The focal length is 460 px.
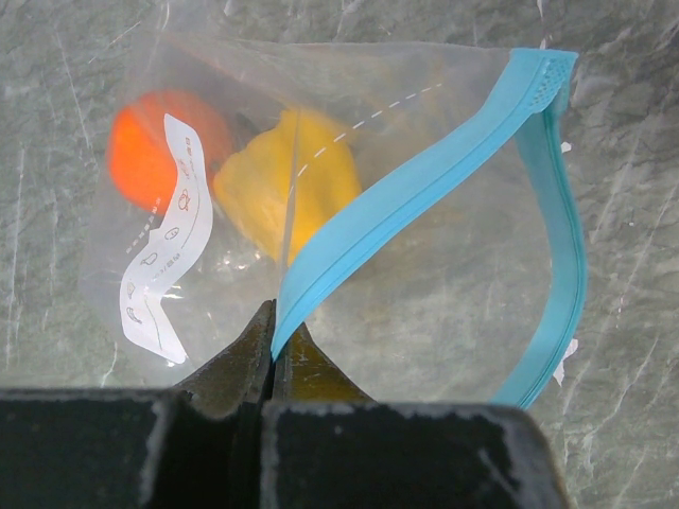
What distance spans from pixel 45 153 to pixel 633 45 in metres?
0.398

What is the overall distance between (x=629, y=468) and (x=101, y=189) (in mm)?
419

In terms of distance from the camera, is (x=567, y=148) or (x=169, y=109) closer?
(x=567, y=148)

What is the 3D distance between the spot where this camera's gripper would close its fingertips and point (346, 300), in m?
0.177

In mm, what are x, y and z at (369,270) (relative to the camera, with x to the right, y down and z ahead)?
(20, 11, 316)

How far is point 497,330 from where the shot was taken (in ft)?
1.020

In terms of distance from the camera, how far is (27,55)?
12.64 inches

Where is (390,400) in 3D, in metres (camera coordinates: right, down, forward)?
(0.036, 0.105, 0.332)

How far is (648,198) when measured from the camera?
28.1 centimetres

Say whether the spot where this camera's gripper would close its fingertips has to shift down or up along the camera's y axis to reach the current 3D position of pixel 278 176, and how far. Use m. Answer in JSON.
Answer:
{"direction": "up", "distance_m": 0.063}

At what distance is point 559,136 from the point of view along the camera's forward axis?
11.06 inches

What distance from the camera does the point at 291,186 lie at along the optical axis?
25.7 centimetres

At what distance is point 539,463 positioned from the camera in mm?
33

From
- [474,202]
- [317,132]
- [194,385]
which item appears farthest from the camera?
[474,202]

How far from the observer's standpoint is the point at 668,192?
0.917 ft

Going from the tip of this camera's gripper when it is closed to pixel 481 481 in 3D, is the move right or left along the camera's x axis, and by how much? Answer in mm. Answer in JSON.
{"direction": "right", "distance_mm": 28}

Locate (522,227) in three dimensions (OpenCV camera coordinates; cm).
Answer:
(11.3, -1.7, 29.5)

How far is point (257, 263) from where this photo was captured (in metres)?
0.314

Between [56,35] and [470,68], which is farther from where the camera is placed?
[56,35]

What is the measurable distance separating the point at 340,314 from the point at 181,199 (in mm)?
136

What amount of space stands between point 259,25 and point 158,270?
185mm

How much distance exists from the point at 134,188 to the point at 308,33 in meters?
0.157

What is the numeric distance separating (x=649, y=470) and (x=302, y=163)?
0.987 feet

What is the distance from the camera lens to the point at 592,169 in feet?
0.928

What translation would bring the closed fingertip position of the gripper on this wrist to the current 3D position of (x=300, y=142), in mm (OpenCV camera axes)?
(-4, -83, 118)

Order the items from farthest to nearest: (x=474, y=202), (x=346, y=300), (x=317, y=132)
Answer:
(x=346, y=300), (x=474, y=202), (x=317, y=132)

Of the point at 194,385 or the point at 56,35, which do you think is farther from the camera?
the point at 56,35
